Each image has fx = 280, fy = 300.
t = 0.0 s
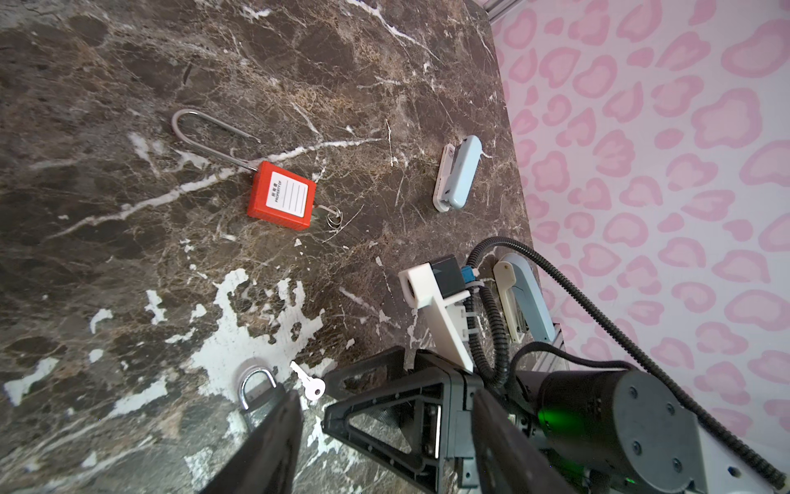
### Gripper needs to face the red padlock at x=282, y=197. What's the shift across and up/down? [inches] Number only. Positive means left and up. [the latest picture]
3.0, 0.9

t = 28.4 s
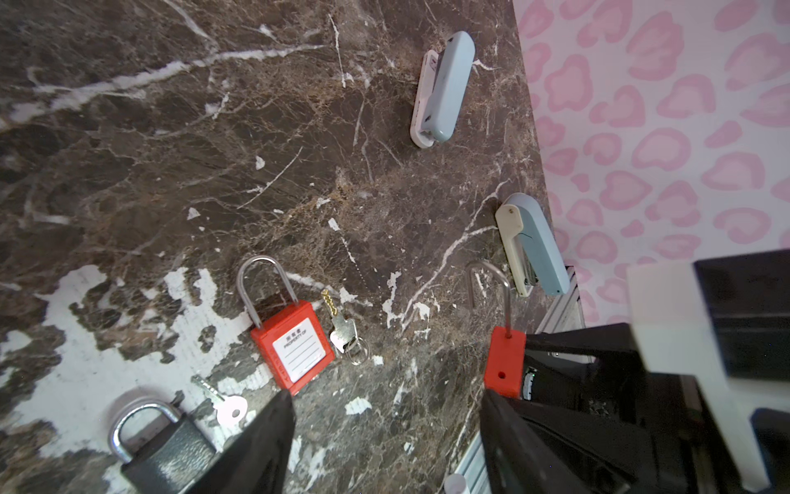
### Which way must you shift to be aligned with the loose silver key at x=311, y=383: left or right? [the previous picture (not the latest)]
left

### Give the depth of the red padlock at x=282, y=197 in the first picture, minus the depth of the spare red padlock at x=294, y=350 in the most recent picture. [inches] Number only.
1.4

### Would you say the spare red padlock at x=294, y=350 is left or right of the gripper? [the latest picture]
left

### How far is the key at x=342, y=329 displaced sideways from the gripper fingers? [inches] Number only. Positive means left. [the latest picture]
1.3

